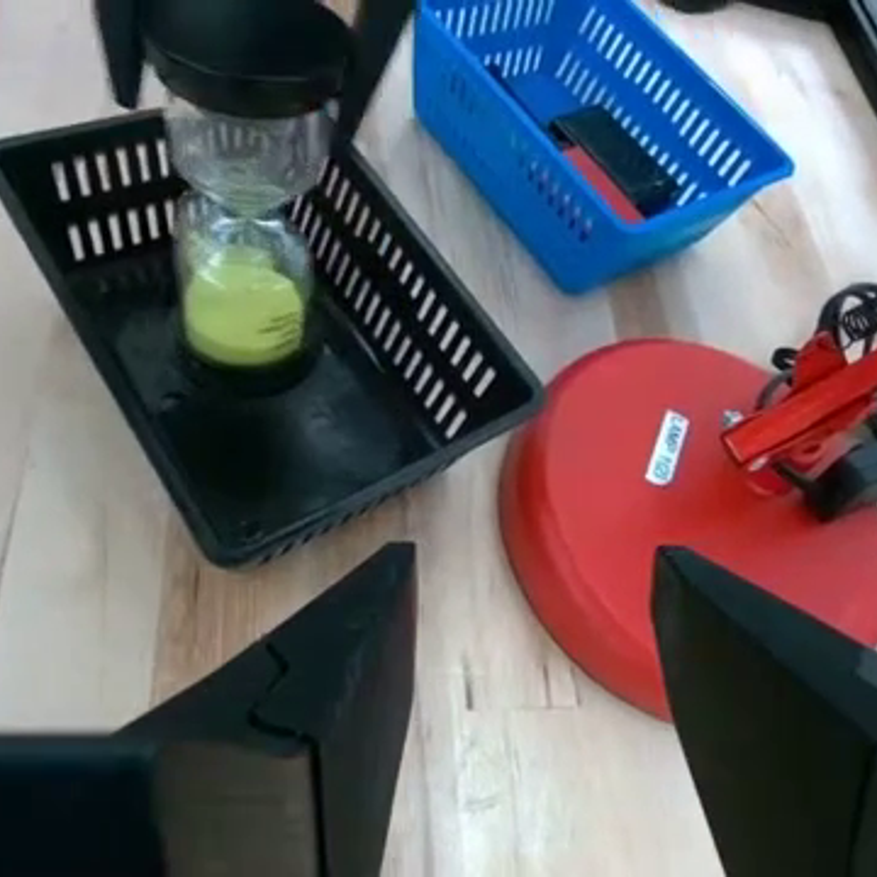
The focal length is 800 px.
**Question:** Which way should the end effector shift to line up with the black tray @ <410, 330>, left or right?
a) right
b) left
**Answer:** b) left

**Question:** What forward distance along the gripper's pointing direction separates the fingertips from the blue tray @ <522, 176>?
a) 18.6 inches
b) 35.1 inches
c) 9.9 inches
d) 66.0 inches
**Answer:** c) 9.9 inches

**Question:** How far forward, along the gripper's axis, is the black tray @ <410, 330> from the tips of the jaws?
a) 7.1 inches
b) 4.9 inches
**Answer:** a) 7.1 inches

